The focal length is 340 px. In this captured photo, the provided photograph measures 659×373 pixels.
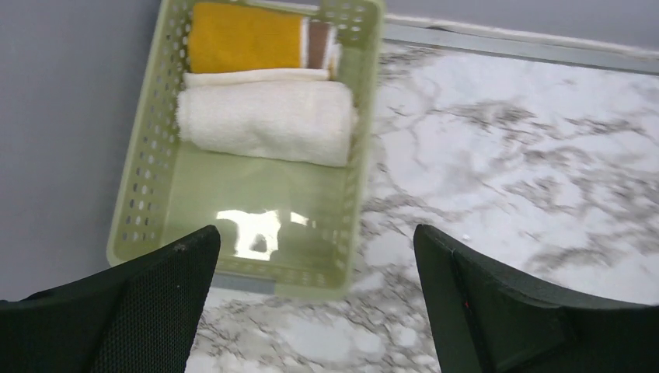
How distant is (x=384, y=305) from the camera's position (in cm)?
37.3

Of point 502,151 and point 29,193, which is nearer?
point 29,193

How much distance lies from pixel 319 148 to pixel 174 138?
0.157 metres

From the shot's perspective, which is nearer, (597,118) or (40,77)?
(40,77)

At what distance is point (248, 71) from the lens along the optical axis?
1.078ft

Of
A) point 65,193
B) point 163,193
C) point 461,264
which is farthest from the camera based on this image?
point 163,193

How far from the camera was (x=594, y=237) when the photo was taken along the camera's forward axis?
0.400 meters

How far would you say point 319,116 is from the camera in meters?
0.329

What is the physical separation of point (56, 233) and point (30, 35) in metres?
0.150

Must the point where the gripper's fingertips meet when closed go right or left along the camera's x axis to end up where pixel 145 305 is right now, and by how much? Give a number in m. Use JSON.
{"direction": "left", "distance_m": 0.043}

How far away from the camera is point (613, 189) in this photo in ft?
1.339

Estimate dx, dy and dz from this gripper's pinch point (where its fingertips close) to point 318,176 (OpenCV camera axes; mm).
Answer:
(-9, -35, 229)

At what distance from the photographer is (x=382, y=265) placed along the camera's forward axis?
14.88 inches

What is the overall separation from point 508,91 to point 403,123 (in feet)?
0.462

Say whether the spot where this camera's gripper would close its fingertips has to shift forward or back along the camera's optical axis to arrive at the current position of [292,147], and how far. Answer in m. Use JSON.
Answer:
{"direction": "forward", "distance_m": 0.196}

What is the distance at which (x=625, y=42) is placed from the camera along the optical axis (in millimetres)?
427

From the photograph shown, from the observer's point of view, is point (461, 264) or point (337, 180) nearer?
point (461, 264)

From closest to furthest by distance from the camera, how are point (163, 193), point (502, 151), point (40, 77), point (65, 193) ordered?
1. point (40, 77)
2. point (65, 193)
3. point (163, 193)
4. point (502, 151)

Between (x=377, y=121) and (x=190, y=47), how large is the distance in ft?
0.692

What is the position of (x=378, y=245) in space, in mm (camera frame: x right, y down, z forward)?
(52, 61, 380)

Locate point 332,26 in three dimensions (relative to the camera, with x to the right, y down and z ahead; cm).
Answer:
(0.0, -16.5, 33.7)

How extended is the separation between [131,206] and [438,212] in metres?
0.316

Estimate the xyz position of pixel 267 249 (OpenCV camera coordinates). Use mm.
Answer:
(-71, 64, 368)

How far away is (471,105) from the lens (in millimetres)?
407

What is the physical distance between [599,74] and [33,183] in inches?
23.87

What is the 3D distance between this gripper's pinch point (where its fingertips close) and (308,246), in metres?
0.227

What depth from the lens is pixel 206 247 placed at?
13.2cm
